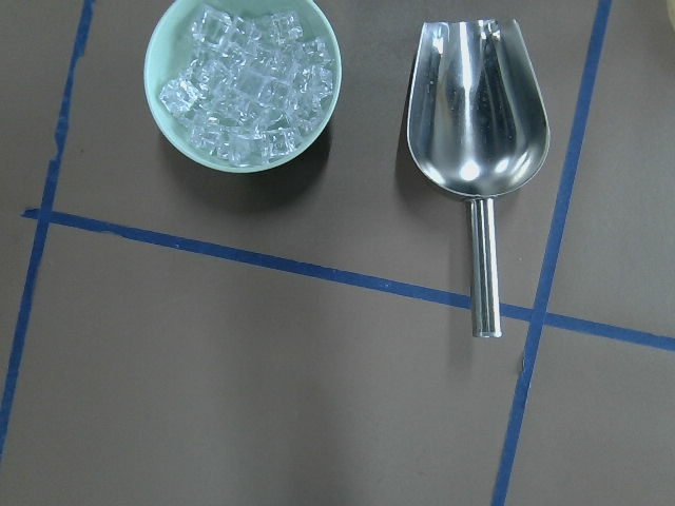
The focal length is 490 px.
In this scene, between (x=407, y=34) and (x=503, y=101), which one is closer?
(x=503, y=101)

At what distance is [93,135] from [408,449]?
356 mm

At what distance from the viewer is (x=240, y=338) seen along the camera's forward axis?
15.29 inches

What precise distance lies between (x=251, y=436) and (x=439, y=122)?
0.28m

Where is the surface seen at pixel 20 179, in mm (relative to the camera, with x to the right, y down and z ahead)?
(-260, -59, 397)

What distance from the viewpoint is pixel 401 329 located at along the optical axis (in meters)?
0.38

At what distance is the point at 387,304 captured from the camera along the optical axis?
0.38 metres

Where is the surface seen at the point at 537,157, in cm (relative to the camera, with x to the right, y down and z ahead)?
(13.8, -6.5, 33.9)

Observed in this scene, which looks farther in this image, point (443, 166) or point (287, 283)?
point (287, 283)

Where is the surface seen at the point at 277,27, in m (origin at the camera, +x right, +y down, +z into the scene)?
(-0.044, -0.161, 0.352)

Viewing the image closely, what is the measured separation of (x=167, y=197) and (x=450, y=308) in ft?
0.79

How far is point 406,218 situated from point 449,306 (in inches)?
3.01

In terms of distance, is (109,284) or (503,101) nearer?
(503,101)

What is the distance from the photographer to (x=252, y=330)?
0.39m

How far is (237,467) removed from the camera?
388 mm

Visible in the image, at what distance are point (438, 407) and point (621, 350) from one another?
14.8 centimetres

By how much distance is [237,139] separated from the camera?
0.35 meters

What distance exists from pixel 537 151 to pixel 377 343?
0.18 m

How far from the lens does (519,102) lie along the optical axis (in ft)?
1.15

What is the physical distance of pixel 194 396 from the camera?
390mm

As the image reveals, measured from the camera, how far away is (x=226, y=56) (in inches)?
13.94
